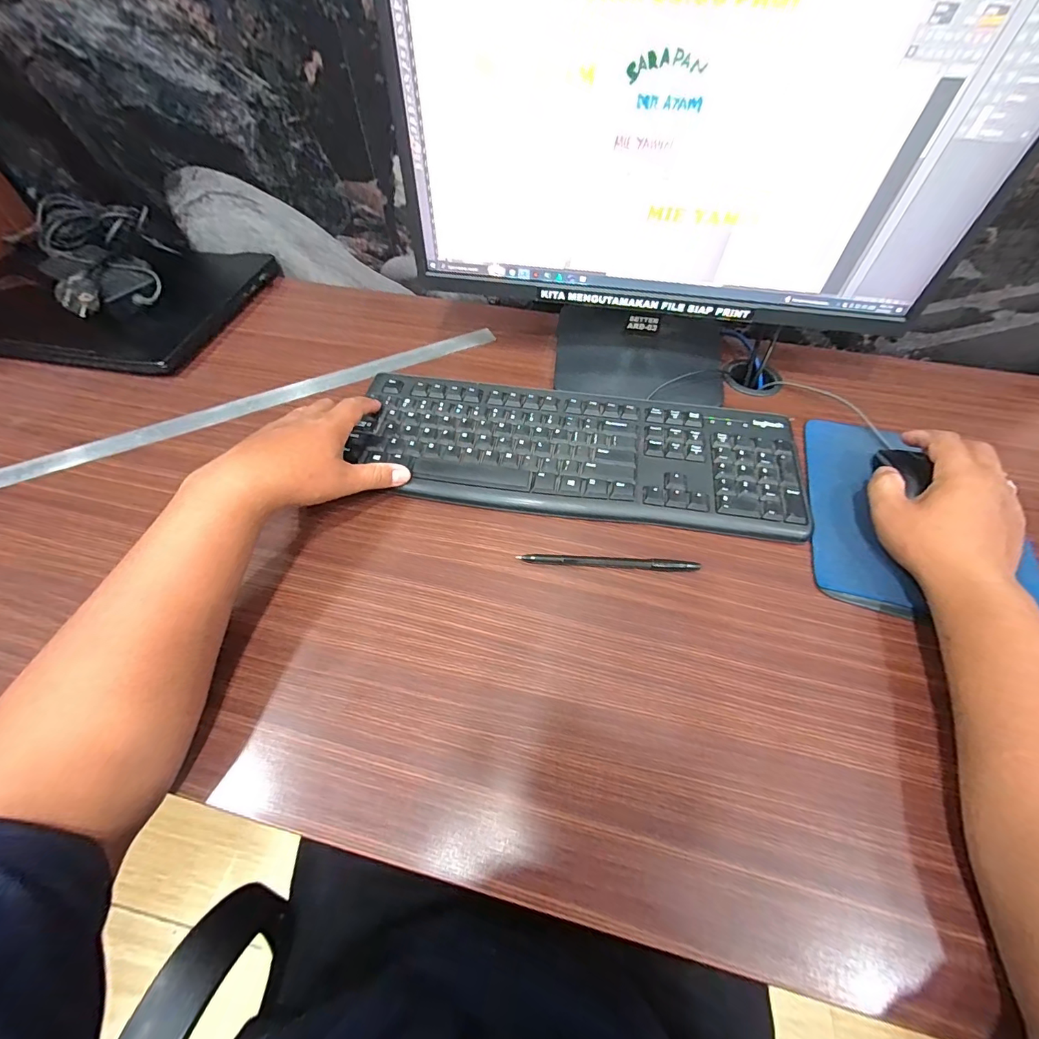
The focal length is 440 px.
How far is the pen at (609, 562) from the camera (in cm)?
37.5
